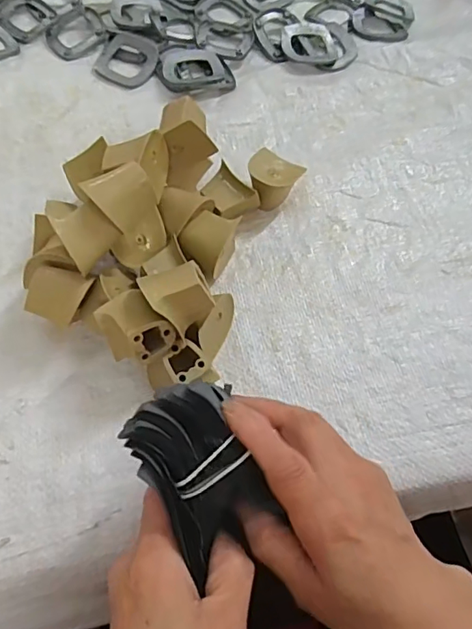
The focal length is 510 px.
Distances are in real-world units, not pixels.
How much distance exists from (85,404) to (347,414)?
187 mm

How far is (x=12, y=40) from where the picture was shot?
0.523 metres

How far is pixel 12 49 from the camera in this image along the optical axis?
51.7cm

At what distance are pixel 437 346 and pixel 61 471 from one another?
29.0cm

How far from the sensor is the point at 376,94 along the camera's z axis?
1.743ft

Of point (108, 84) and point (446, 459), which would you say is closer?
point (446, 459)

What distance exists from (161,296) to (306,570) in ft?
0.549

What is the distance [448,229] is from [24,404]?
37.6 cm

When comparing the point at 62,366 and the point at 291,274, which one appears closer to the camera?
the point at 62,366

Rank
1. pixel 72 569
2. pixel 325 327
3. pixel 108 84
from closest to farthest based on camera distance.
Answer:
pixel 72 569
pixel 325 327
pixel 108 84

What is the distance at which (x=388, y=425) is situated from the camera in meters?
0.371

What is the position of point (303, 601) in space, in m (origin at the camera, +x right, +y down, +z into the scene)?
(0.032, 0.137, 0.253)

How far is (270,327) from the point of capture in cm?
39.9

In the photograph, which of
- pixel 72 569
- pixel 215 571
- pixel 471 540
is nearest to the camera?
pixel 215 571

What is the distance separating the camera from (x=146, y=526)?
0.256 meters

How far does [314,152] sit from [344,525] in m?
0.355

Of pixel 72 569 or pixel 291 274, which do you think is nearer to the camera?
pixel 72 569

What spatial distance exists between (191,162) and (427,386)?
25.0 cm

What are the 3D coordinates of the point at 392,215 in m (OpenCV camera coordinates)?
(0.140, -0.089, 0.458)

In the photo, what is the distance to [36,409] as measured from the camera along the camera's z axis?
1.174ft

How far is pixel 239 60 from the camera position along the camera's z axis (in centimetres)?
53.3

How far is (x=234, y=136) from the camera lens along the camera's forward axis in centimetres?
48.8

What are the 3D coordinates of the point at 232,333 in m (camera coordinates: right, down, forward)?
(-0.003, 0.014, 0.396)
